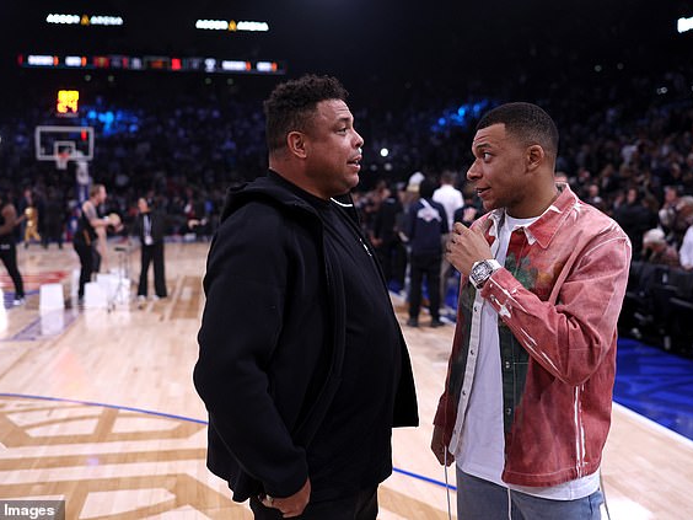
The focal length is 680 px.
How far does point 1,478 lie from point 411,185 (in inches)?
224

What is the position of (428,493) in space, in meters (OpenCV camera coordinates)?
(0.43, 1.23, 3.59)

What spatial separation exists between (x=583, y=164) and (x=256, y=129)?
48.1 feet

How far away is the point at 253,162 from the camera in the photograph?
83.7 feet

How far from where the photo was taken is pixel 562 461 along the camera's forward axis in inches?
67.2

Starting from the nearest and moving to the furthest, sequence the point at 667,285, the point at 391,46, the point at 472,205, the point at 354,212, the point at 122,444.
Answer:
the point at 354,212 < the point at 122,444 < the point at 667,285 < the point at 472,205 < the point at 391,46

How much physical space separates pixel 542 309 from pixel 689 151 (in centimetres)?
1303

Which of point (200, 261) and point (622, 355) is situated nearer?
point (622, 355)

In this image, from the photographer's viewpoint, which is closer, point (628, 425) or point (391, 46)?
point (628, 425)

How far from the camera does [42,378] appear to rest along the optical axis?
578cm

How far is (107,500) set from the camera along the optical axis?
3.47 meters

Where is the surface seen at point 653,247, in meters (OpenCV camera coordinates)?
(3.37, -0.14, 7.56)

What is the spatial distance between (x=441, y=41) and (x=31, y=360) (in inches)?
715

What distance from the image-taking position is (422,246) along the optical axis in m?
7.50

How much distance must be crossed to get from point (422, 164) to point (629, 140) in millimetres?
9546

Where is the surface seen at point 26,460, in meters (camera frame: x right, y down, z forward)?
(-1.89, 1.18, 3.97)

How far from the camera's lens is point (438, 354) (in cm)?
668

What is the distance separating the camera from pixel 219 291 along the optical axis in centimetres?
160

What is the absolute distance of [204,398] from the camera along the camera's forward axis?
63.7 inches

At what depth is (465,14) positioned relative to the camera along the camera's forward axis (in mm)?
18283

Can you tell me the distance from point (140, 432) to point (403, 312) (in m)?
4.95

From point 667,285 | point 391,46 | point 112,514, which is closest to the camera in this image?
point 112,514
